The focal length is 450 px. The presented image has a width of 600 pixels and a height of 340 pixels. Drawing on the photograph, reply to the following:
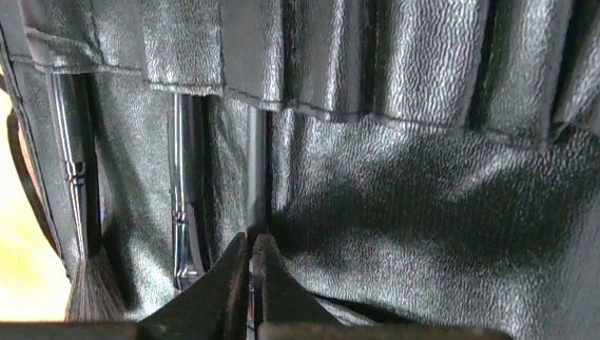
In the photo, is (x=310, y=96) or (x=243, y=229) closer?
(x=310, y=96)

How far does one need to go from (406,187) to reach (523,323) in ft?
0.15

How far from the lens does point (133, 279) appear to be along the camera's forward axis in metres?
0.20

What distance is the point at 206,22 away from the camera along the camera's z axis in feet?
0.43

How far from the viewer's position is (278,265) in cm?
10.9

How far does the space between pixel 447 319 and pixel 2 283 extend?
0.34m

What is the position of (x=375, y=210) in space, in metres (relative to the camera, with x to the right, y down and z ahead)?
(0.021, 0.012, 0.129)

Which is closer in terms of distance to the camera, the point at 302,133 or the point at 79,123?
the point at 302,133

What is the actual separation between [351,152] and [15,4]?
6.03 inches

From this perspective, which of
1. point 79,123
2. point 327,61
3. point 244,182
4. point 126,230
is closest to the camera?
point 327,61

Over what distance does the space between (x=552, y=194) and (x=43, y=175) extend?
0.21m

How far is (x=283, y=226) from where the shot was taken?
150 mm

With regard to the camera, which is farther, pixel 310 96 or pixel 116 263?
pixel 116 263

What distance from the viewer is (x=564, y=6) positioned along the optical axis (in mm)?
86

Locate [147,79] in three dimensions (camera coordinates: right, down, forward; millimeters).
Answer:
(-49, -29, 144)

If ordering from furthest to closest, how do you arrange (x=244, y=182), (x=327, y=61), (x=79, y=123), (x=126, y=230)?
(x=126, y=230), (x=79, y=123), (x=244, y=182), (x=327, y=61)

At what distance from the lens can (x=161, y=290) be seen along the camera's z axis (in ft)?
0.64

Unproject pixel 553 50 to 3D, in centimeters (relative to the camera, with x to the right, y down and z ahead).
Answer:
(4.8, -2.3, 8.9)

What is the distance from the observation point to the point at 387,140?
118mm

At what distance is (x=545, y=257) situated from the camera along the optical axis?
0.11 meters

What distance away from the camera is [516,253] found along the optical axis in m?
0.11
